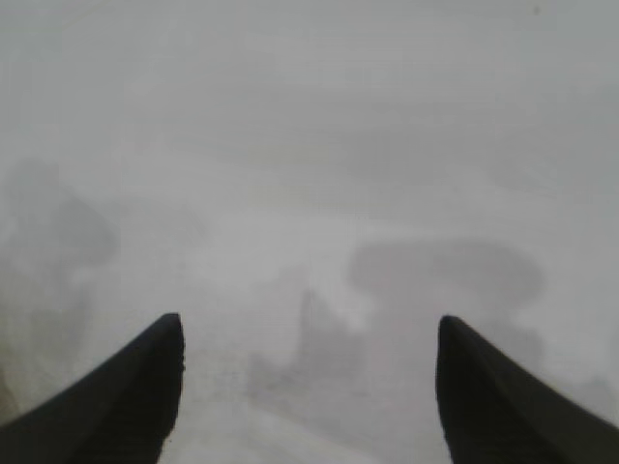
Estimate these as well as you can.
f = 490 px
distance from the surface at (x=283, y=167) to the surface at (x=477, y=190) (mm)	110
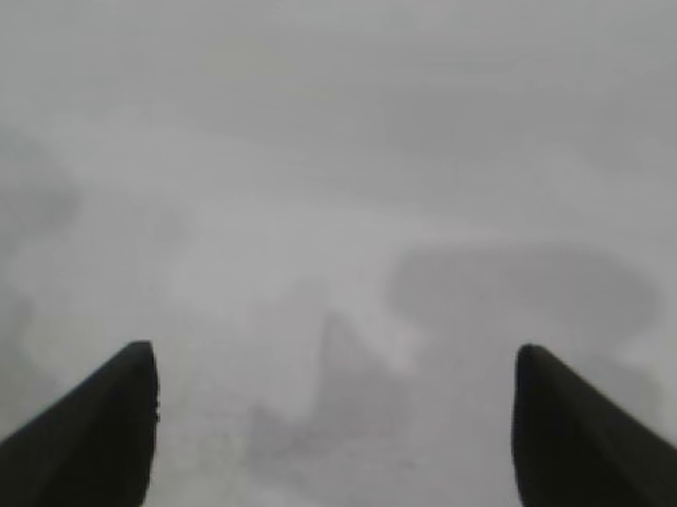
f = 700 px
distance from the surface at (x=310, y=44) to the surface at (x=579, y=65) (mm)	113
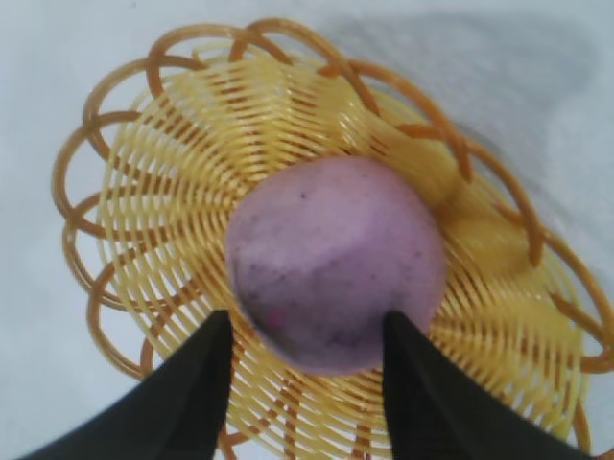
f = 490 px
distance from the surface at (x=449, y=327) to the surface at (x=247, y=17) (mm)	133
